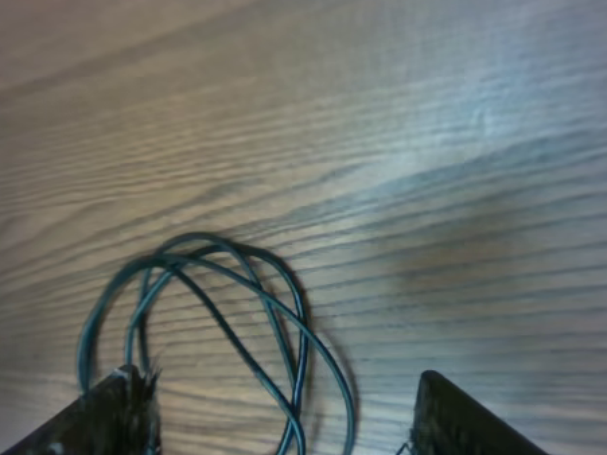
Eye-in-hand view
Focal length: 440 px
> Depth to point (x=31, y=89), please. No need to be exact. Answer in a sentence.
From the lens, point (x=31, y=89) is about 30 centimetres away.
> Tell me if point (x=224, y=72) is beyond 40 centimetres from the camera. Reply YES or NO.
NO
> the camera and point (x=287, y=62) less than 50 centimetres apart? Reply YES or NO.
YES
